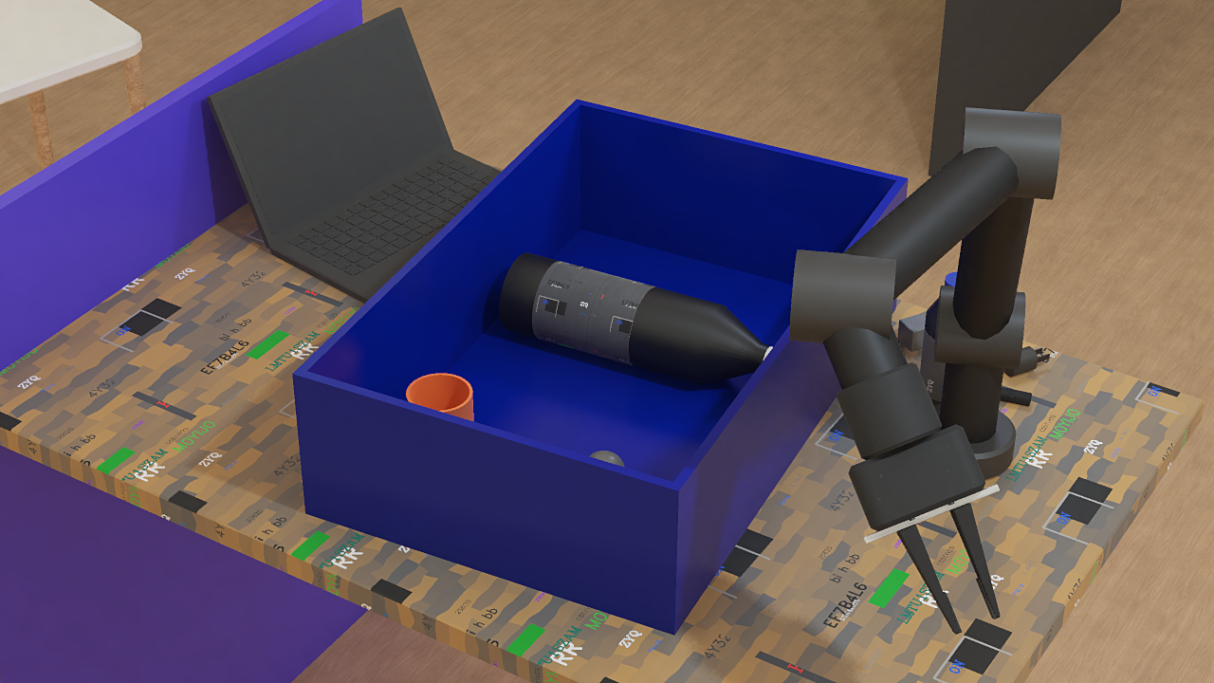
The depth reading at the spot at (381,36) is 9 ft.
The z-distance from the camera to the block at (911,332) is 8 ft.
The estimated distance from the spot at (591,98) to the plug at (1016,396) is 8 ft.
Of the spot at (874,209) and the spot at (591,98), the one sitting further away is the spot at (591,98).
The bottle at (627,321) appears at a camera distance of 8 ft.
